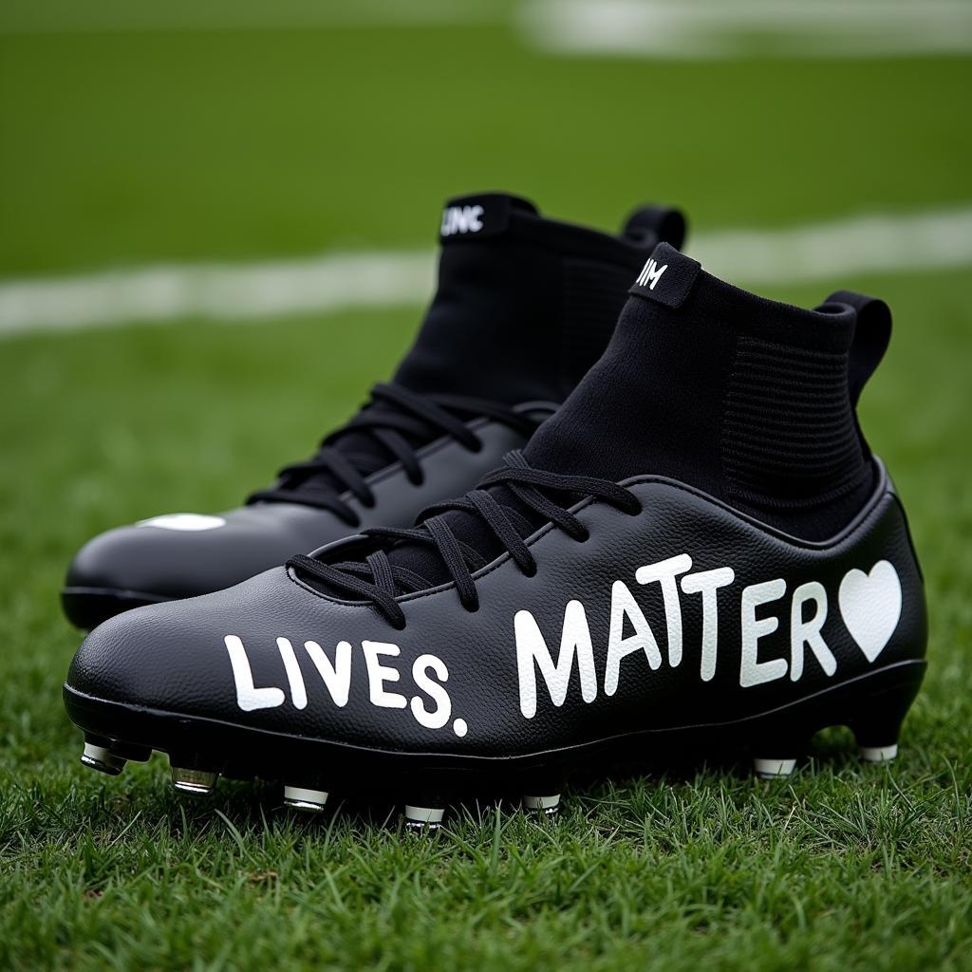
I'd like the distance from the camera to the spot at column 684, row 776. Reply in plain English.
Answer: From the viewpoint of this photo, the spot at column 684, row 776 is 0.654 meters away.
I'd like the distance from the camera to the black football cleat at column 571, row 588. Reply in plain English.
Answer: From the viewpoint of this photo, the black football cleat at column 571, row 588 is 0.617 meters away.
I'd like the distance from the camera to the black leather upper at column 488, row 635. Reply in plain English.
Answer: From the viewpoint of this photo, the black leather upper at column 488, row 635 is 0.607 meters away.
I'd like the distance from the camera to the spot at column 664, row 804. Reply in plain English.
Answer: From the viewpoint of this photo, the spot at column 664, row 804 is 0.623 meters away.
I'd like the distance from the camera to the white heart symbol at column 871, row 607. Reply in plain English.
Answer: From the viewpoint of this photo, the white heart symbol at column 871, row 607 is 0.664 meters away.
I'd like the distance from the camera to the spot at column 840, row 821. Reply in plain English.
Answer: From the viewpoint of this photo, the spot at column 840, row 821 is 0.615 meters away.
